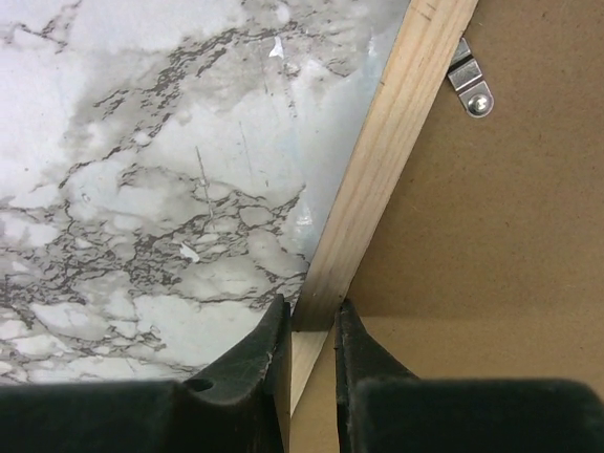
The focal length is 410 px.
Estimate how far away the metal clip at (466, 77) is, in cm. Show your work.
Physical size ≈ 2.0 cm
Endpoints: (454, 55), (487, 115)
Size in pixels = √((487 - 454)² + (115 - 55)²) = 68 px
Depth = focal length × physical size / size in pixels = 410 × 2.0 / 68 = 12.1 cm
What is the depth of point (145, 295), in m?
0.183
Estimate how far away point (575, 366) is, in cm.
16.2
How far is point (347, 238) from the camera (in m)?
0.141
